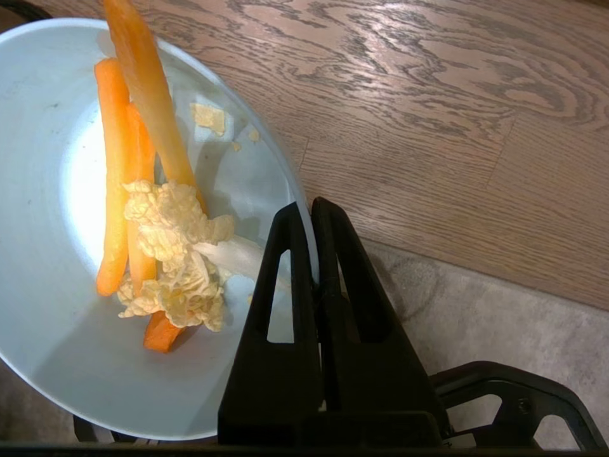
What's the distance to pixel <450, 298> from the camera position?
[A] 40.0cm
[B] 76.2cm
B
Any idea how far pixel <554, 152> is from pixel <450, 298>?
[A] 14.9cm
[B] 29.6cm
B
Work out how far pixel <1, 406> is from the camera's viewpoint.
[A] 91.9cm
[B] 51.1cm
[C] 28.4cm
A
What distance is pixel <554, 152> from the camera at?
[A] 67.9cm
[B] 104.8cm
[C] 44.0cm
A
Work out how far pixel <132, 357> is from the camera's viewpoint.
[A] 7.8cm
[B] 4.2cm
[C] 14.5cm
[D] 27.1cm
C
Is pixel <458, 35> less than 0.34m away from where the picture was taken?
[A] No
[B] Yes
A
